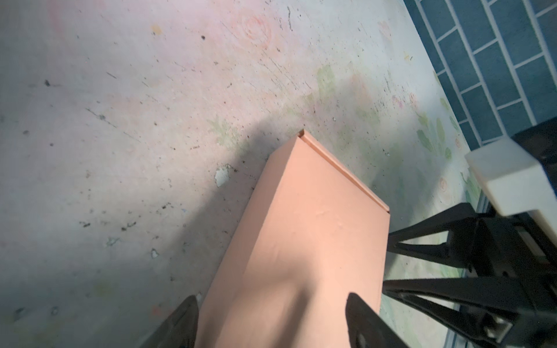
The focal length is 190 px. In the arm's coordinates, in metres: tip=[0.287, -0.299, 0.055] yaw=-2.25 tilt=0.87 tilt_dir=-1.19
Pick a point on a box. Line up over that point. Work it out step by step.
Box: at (306, 251)
Going straight down, the gripper lands at: (267, 302)
Offset right in the image ≈ 0.026 m
Offset up in the image ≈ 0.021 m
Image right, in the arm's axes = (cos(yaw), sin(yaw)) = (cos(-2.25), sin(-2.25)) = (-0.628, -0.778)
Image up, in the arm's axes = (-sin(yaw), cos(yaw)) = (0.778, -0.628)
Move = offset right × image right + offset up × image up = 0.026 × (-0.628, -0.778) + 0.021 × (0.778, -0.628) = (0.000, -0.033) m
Target = tip + move = (0.287, -0.299) + (0.000, -0.033) = (0.287, -0.332) m
Length of the move = √(0.000² + (-0.033)²) = 0.033 m
Lined up before moving (within 0.02 m)? 0.033 ≥ 0.02, so no
